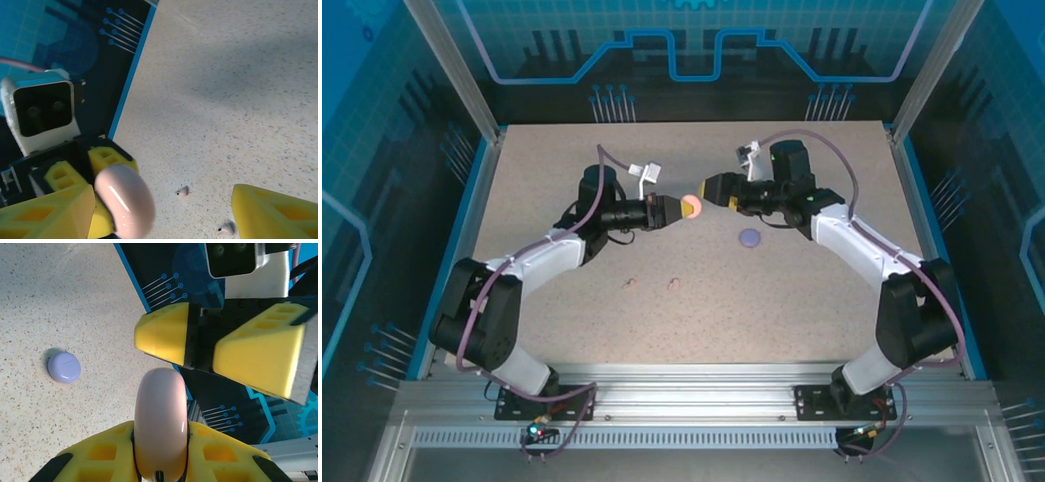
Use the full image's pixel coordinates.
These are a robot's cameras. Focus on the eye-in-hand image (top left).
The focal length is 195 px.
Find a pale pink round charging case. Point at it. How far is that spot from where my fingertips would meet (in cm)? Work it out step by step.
Where the fingertips would meet: pixel (162, 194), depth: about 9.3 cm
Pale pink round charging case: pixel (125, 200), depth: about 10.9 cm
Ahead = object depth - fingertip depth = 10.9 - 9.3 = 1.6 cm
Right of the fingertips: about -2.1 cm
Down from the fingertips: about 0.9 cm
Straight-line distance = sqrt(ahead^2 + right^2 + down^2) = sqrt(1.6^2 + (-2.1)^2 + 0.9^2) = 2.8 cm
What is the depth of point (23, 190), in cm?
14.9
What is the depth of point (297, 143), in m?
0.239
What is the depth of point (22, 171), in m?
0.149
